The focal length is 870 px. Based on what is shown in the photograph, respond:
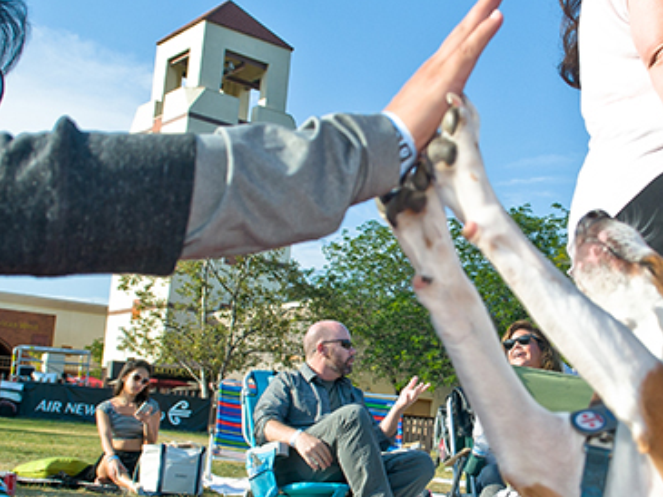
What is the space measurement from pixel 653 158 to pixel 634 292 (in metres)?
0.32

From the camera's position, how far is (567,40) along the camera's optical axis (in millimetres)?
2611

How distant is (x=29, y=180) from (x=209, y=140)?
0.24 meters

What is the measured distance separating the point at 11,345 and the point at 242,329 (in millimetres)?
22899

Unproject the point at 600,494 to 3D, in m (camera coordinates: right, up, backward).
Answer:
(0.51, -0.47, -1.57)

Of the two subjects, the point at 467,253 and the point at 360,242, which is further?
the point at 360,242

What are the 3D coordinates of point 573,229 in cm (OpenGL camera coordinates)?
(62, 5, -217)

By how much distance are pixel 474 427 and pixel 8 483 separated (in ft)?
14.8

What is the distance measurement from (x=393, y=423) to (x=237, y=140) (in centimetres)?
810

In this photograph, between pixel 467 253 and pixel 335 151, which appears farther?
pixel 467 253

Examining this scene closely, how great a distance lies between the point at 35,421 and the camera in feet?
88.4

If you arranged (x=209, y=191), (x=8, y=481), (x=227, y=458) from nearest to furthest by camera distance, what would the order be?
(x=209, y=191), (x=8, y=481), (x=227, y=458)

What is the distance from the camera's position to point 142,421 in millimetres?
11468

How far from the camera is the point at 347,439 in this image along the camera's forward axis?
22.7 feet

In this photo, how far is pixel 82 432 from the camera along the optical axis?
2247cm

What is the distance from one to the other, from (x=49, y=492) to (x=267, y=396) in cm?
370

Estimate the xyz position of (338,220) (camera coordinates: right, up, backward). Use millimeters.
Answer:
(14, 42, -1339)

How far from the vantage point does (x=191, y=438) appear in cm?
2466

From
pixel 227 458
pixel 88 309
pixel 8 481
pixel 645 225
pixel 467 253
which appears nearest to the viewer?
pixel 645 225

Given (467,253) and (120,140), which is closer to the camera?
(120,140)

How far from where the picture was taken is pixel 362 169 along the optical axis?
135cm

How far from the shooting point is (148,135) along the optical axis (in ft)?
4.20

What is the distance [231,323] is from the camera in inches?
1326
